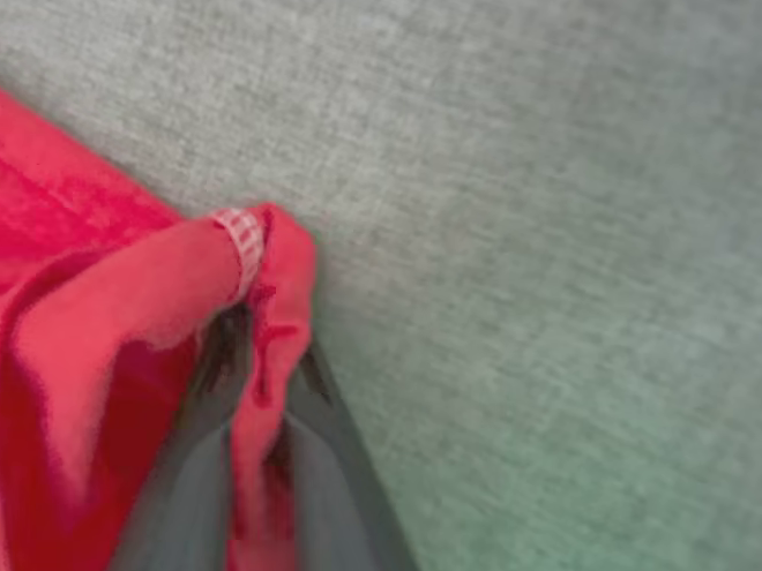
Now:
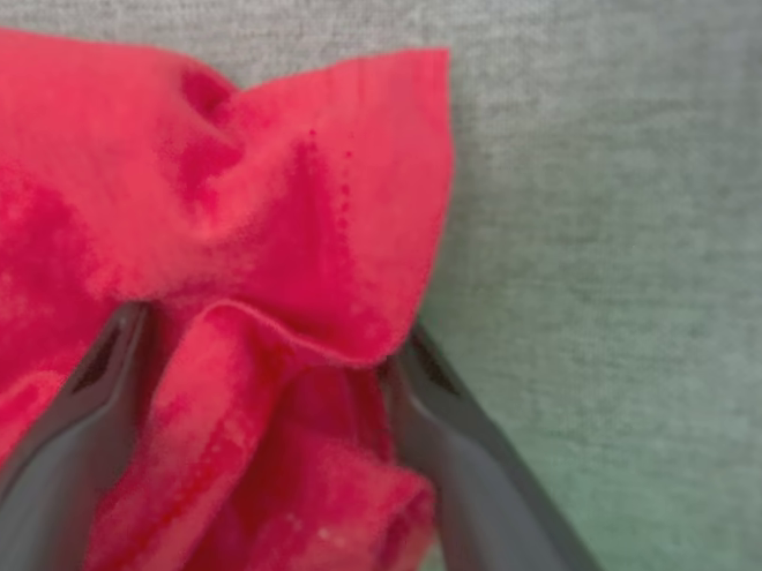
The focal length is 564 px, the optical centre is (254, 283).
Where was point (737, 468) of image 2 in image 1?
out of view
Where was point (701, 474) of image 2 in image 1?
out of view
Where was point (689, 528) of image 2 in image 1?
out of view
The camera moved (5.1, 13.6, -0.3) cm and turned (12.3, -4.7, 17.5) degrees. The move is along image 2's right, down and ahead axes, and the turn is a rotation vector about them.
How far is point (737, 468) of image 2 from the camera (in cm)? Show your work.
In image 1: out of view, so can't triangulate
Depth ≈ 8.1 cm
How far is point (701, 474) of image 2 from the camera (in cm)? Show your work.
In image 1: out of view, so can't triangulate
Depth ≈ 8.2 cm
